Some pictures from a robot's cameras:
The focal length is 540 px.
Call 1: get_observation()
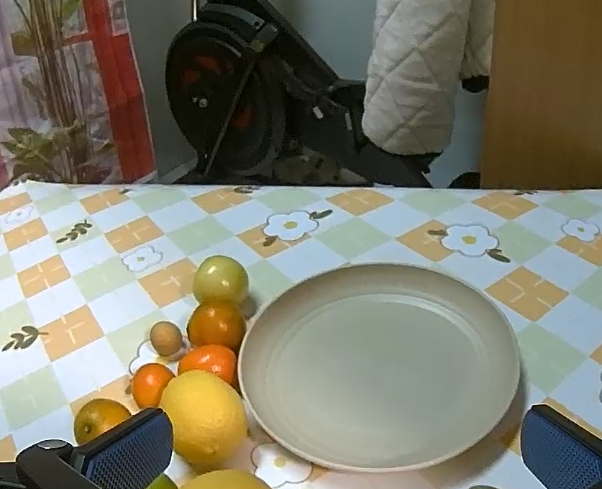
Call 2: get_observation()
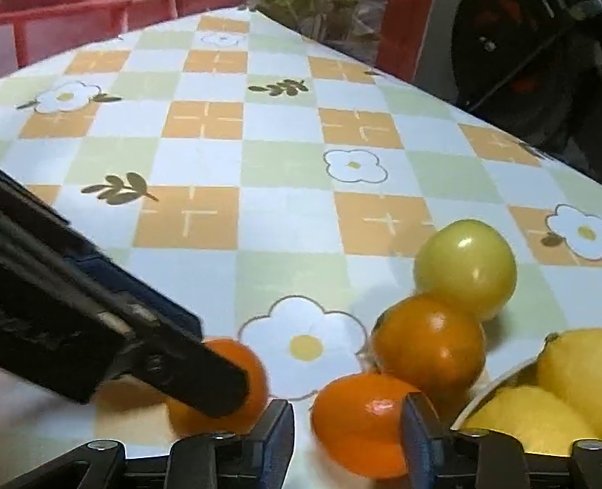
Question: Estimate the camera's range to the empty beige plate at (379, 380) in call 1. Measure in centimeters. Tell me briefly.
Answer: Somewhere near 36.5 cm.

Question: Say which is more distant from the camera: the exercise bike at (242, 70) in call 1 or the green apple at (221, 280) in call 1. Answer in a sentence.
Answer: The farther one is the exercise bike.

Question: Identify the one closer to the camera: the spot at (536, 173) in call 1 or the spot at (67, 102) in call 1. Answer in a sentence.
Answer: The spot at (536, 173) in call 1 is closest.

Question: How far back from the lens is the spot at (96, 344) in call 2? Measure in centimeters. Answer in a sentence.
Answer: The camera is 9.8 cm from the spot at (96, 344) in call 2.

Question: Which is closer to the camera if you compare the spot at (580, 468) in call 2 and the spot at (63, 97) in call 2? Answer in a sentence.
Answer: The spot at (580, 468) in call 2 is in front.

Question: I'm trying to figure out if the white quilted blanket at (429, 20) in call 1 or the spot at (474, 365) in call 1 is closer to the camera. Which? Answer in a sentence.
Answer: Pretty sure it's the spot at (474, 365) in call 1.

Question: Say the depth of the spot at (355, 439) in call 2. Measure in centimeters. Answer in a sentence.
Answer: I'd say 15.9 cm.

